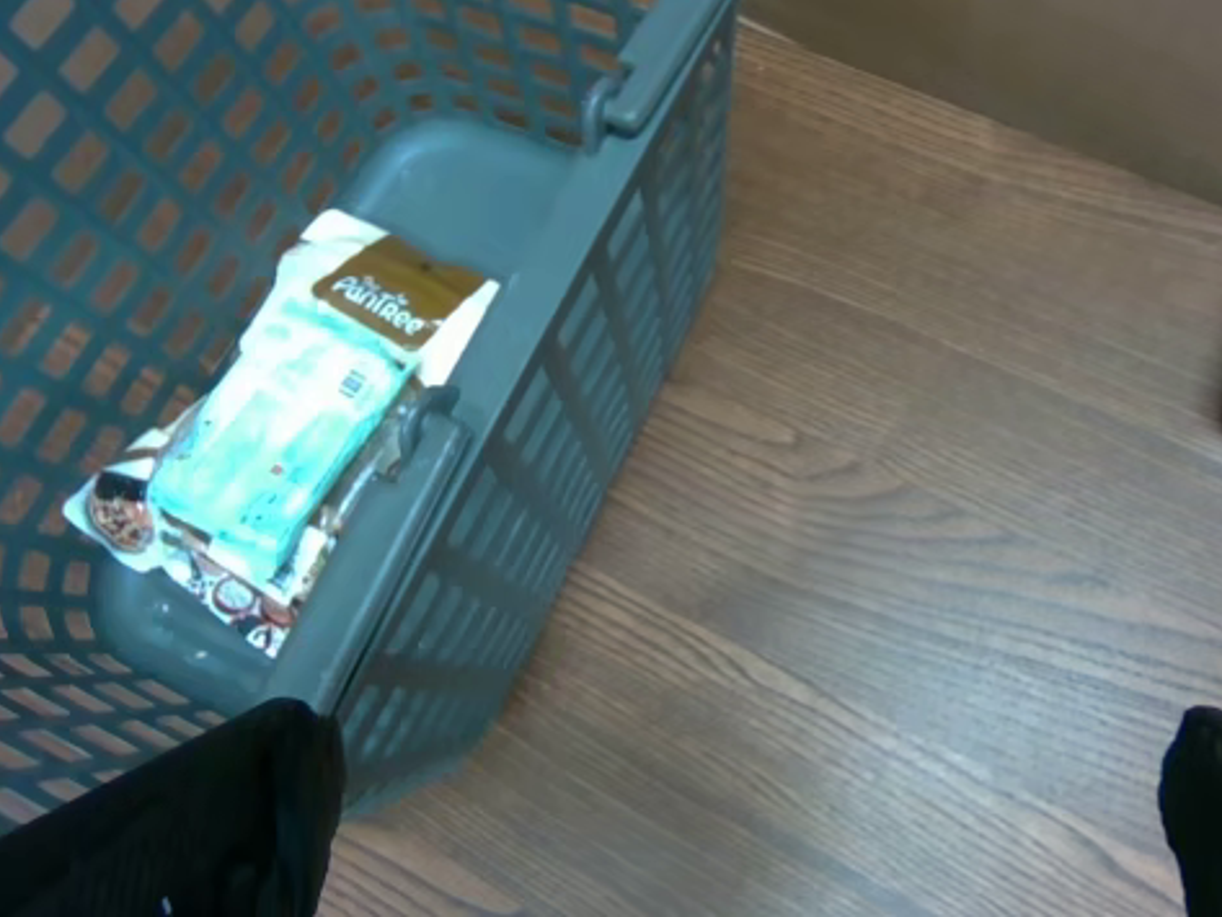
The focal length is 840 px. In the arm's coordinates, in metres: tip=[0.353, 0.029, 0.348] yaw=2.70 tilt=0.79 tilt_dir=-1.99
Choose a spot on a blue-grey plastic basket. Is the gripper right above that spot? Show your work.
Blue-grey plastic basket: pixel (551, 453)
Spot straight below the gripper: (739, 749)
Gap right in the image ~ -0.069 m
Gap up in the image ~ 0.102 m
Image right, in the arm's axes = (cos(yaw), sin(yaw)) = (cos(2.70), sin(2.70)) = (-0.904, 0.427)
Image up, in the arm's axes = (-sin(yaw), cos(yaw)) = (-0.427, -0.904)
Move = gap right * image right + gap up * image up = -0.069 * (-0.904, 0.427) + 0.102 * (-0.427, -0.904) = (0.019, -0.122) m
New position = tip + move = (0.353, 0.029) + (0.019, -0.122) = (0.372, -0.093) m
Distance to move = sqrt(0.019**2 + (-0.122)**2) = 0.123 m
Lined up (within 0.02 m)? 0.123 >= 0.02, so no
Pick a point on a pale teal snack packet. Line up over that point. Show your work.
Pale teal snack packet: pixel (293, 412)
Spot straight below the gripper: (739, 749)
Gap right in the image ~ -0.221 m
Gap up in the image ~ 0.153 m
Image right, in the arm's axes = (cos(yaw), sin(yaw)) = (cos(2.70), sin(2.70)) = (-0.904, 0.427)
Image up, in the arm's axes = (-sin(yaw), cos(yaw)) = (-0.427, -0.904)
Move = gap right * image right + gap up * image up = -0.221 * (-0.904, 0.427) + 0.153 * (-0.427, -0.904) = (0.134, -0.233) m
New position = tip + move = (0.353, 0.029) + (0.134, -0.233) = (0.487, -0.204) m
Distance to move = sqrt(0.134**2 + (-0.233)**2) = 0.269 m
Lined up before moving (within 0.02 m)? 0.269 >= 0.02, so no
